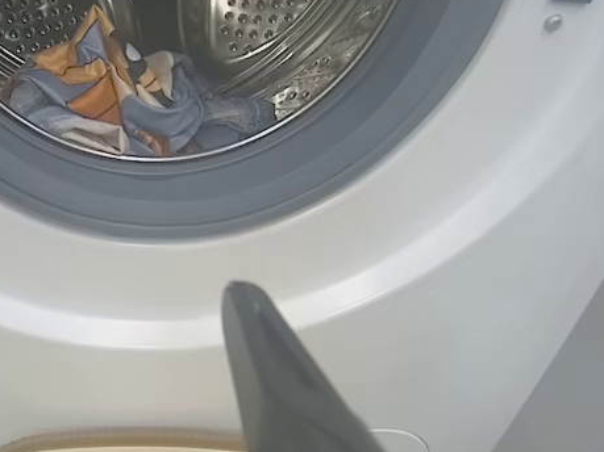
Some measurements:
How far is pixel (x=553, y=259) from where the picture was taken in meters?
0.444 m
How far is pixel (x=40, y=122) from where the picture was taken in meters?
0.407 m
How far is pixel (x=61, y=283) from where the picture was taken in meters?
0.380 m
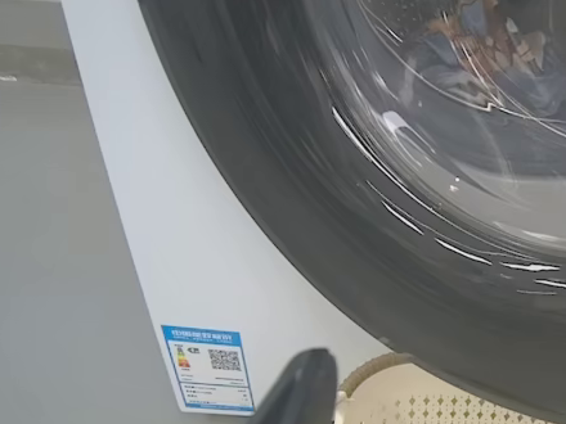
How far is pixel (x=237, y=31) from where the picture was taken in meters?
0.381 m
How far is pixel (x=113, y=393) from where the picture was taken in meters?
0.685 m
How far is pixel (x=19, y=398) from where the picture was taken in meters?
0.696 m
